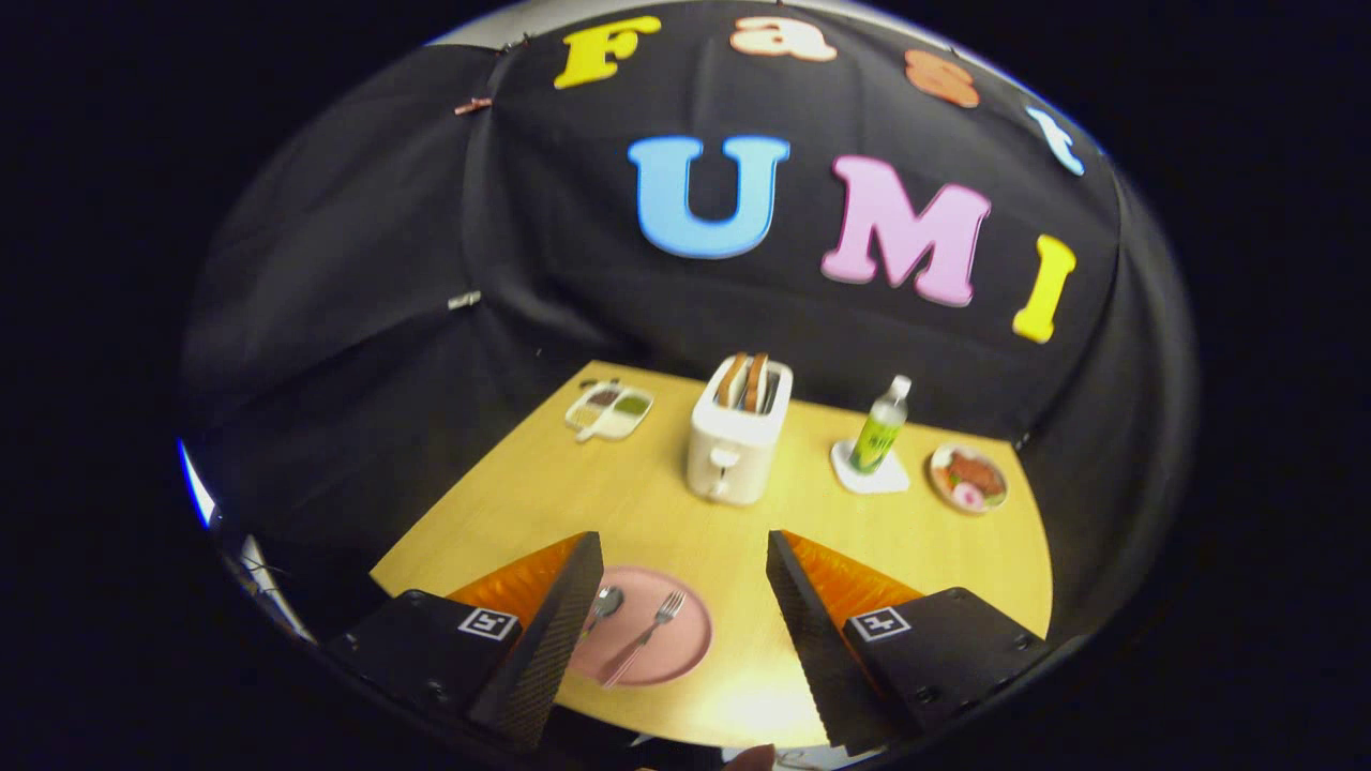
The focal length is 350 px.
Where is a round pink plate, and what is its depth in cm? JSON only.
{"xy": [669, 648], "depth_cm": 30.8}
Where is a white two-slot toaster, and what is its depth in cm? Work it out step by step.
Location: (739, 441)
Endpoints: (690, 416), (778, 440)
Apparent size = √((778 - 690)² + (440 - 416)²) = 91 px
True size ≈ 12.3 cm
Distance = focal length · true size / apparent size = 350 · 12.3 / 91 = 47.3 cm
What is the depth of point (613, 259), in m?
0.742
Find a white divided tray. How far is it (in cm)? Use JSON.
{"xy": [609, 411], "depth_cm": 73.6}
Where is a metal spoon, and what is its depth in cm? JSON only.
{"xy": [603, 606], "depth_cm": 35.2}
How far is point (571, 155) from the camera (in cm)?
58.5
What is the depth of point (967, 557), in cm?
37.7
